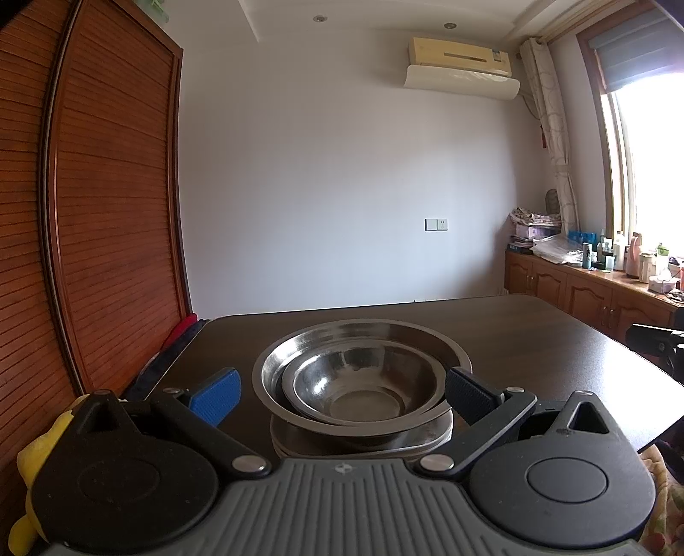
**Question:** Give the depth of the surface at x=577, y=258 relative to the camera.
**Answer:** The distance between the lens and the surface at x=577, y=258 is 1.45 meters.

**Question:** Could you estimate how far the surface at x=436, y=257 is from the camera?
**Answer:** From the viewpoint of this photo, the surface at x=436, y=257 is 2.19 meters away.

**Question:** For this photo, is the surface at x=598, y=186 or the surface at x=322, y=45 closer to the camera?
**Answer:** Of the surface at x=598, y=186 and the surface at x=322, y=45, the one in front from the camera's view is the surface at x=598, y=186.

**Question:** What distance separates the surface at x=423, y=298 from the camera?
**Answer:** The range from the camera to the surface at x=423, y=298 is 2.27 meters.

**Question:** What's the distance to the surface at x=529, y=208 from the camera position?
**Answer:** The surface at x=529, y=208 appears at a camera distance of 2.09 meters.

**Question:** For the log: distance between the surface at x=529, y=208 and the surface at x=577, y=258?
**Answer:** The direct distance between the surface at x=529, y=208 and the surface at x=577, y=258 works out to 0.80 meters.

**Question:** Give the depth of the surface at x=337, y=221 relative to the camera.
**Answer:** Measured from the camera, the surface at x=337, y=221 is 2.13 meters away.

